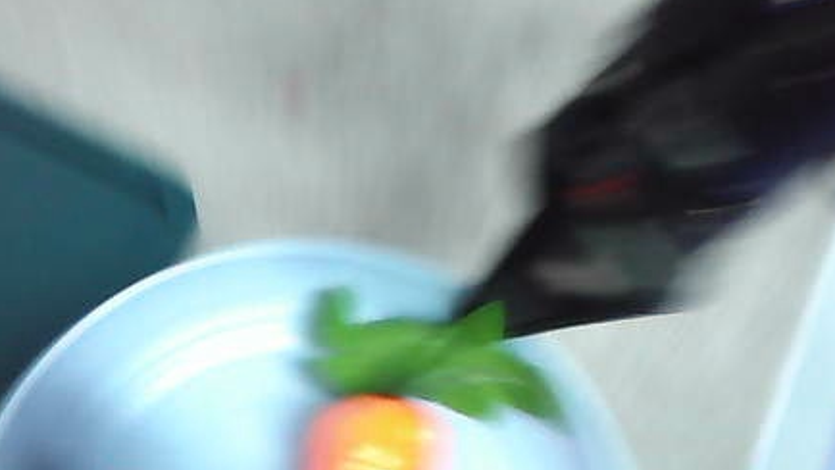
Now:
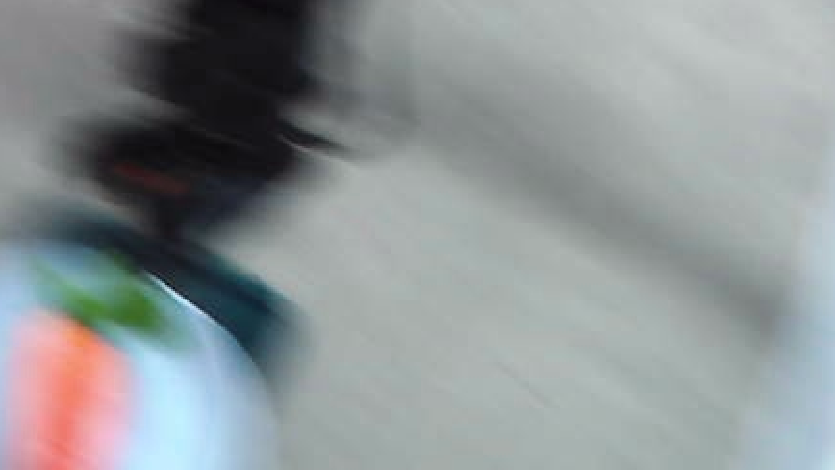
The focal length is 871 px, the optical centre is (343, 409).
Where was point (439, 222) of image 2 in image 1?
[367, 73]
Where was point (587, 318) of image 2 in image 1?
hidden
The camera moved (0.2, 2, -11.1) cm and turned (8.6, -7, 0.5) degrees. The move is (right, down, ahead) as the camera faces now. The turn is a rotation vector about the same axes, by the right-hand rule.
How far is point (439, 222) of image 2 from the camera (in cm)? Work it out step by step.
Same point in image 1: (367, 73)
Lens distortion: small
Without the rotation = (367, 73) rotated by (-8.6, 7, -0.5) degrees = (469, 213)
Parallax in x = 469 - 439 = 30 px
Pixels from centre = 469 - 343 = 126 px
Depth = (focal length × move right - pixels from centre × move ahead) / parallax = (871 × 0.2 - 126 × (-11.1)) / 30 = (174.2 - (-1398.6)) / 30 = 1572.8 / 30 = 52.4 cm
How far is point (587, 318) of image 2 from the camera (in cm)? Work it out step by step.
Same point in image 1: hidden, so can't triangulate
Depth ≈ 50.0 cm
